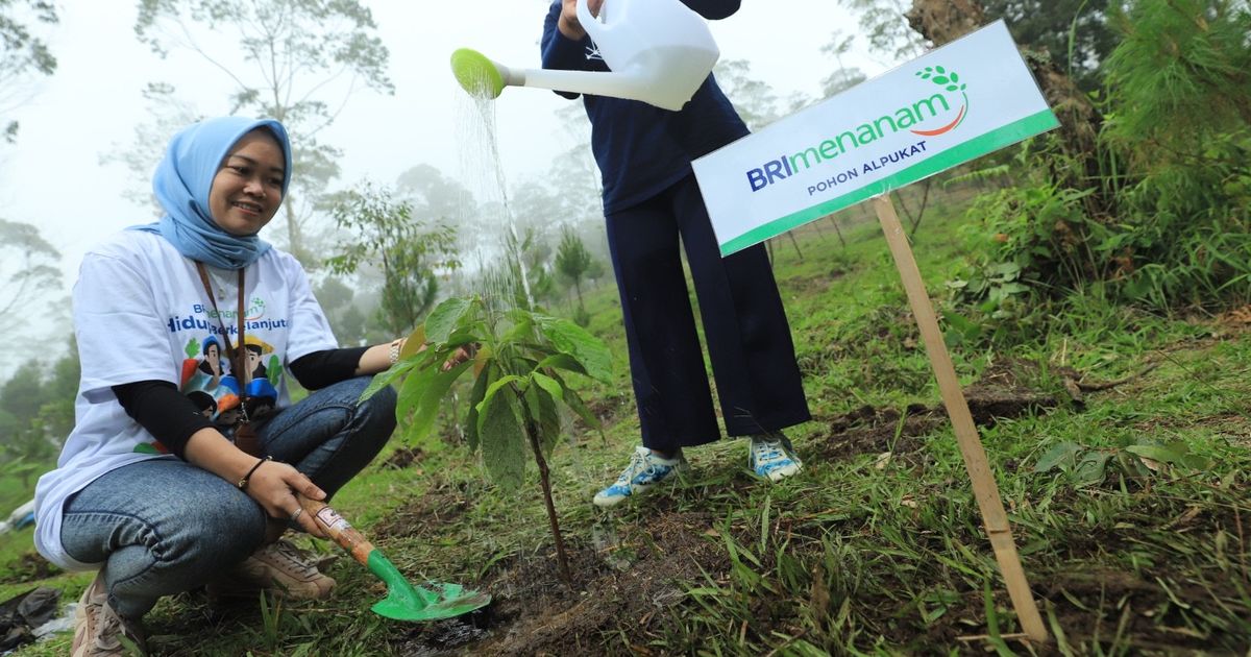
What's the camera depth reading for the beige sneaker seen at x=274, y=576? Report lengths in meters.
approx. 1.47 m
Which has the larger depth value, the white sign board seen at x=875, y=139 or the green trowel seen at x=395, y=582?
the green trowel
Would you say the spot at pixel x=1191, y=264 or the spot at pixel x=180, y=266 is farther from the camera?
the spot at pixel x=1191, y=264
